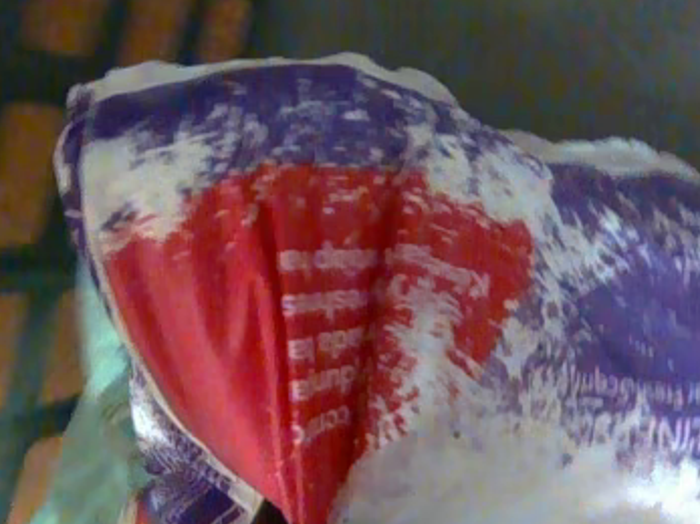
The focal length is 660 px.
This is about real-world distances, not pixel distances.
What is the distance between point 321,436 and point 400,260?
0.026 meters

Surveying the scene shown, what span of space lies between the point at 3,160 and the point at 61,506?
0.246 feet

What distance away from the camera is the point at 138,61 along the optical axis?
0.446 ft

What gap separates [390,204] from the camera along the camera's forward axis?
9.1 cm

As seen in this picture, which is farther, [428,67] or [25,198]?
[428,67]

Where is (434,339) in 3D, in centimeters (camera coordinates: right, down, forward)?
(1.1, 1.1, 8.9)

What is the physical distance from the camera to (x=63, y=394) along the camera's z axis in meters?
0.148

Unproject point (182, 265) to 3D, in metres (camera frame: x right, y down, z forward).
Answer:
(-0.023, 0.000, 0.087)

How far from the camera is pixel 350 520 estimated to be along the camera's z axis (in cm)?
7.5

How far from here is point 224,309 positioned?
86 millimetres

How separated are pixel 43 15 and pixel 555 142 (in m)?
0.112

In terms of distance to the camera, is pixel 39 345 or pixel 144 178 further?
pixel 39 345

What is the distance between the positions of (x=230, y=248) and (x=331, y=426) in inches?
1.04

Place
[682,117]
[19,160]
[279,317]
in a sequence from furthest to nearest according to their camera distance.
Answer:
[682,117] > [19,160] > [279,317]

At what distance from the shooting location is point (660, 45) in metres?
0.151

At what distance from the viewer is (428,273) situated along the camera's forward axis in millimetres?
91

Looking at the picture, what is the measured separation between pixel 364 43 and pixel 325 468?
0.402 ft

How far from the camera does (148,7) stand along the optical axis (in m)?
0.133

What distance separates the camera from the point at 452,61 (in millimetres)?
164

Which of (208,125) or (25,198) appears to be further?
(25,198)

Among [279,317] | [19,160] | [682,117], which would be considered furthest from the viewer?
[682,117]

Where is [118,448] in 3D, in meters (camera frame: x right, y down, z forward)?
(-0.048, 0.039, 0.133)

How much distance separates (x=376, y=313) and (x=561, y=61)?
10.0 centimetres
